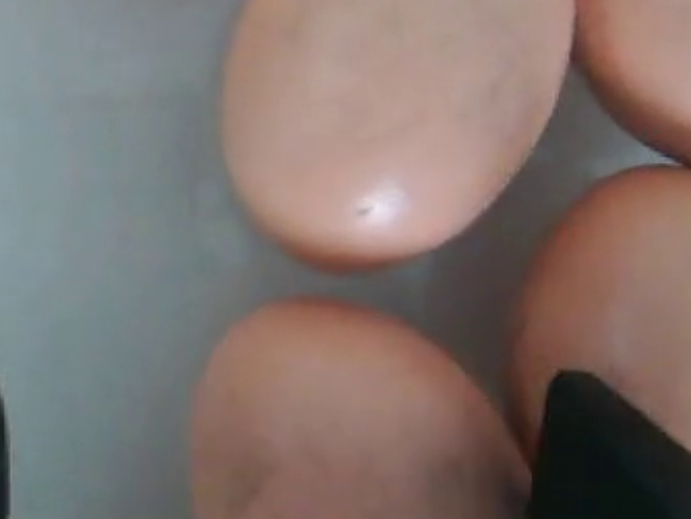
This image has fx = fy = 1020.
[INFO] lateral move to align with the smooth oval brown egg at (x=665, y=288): right: 5 centimeters
